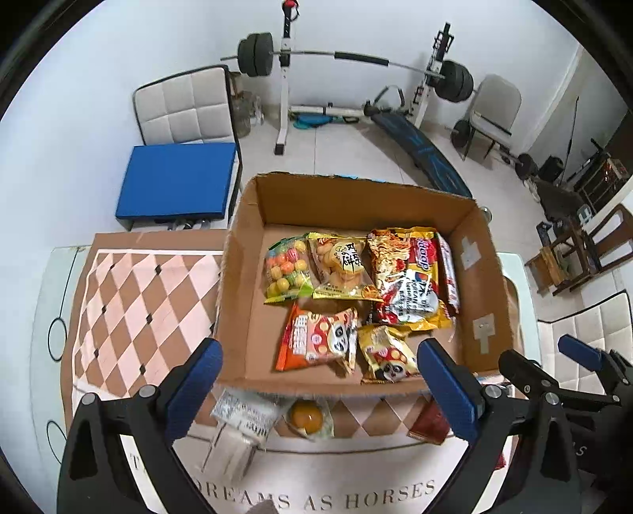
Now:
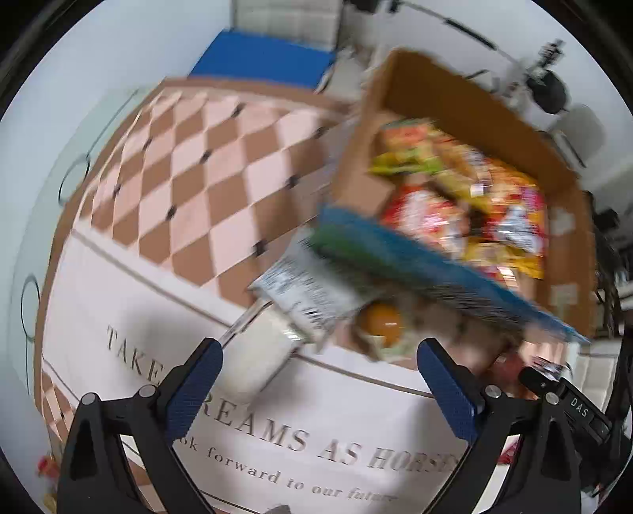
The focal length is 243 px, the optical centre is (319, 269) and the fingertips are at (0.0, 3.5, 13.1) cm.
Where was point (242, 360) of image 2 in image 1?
[223, 460]
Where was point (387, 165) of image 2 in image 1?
[277, 294]
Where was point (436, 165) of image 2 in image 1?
[310, 285]
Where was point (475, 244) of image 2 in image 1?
[369, 331]
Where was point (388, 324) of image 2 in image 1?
[309, 416]
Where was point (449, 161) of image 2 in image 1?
[326, 267]
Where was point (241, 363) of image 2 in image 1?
[223, 462]
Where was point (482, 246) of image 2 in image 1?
[376, 331]
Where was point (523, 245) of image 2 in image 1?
[421, 308]
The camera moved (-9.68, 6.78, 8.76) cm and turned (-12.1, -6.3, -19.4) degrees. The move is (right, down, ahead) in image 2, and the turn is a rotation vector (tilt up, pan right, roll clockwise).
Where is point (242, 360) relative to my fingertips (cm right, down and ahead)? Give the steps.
Same point in image 1: (223, 460)
Lens distortion: too large to triangulate
Depth ≈ 21.0 cm
Right of the camera ≈ -7.2 cm
Down from the camera ≈ 8.6 cm
Offset = (right, down, depth) - fingertips = (-7.2, 8.6, 21.0) - (0.0, 3.5, 13.1) = (-7.2, 5.1, 7.9) cm
If I closed now, would that point be between the fingertips? no
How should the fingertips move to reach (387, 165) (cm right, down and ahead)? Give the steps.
Same point in image 1: (277, 294)
Lens distortion: too large to triangulate
Depth ≈ 25.4 cm
Right of the camera ≈ 7.9 cm
Down from the camera ≈ -11.9 cm
Offset = (right, down, depth) - fingertips = (7.9, -11.9, 25.4) - (0.0, 3.5, 13.1) = (7.9, -15.4, 12.3) cm
If I closed now, would that point be between the fingertips? no
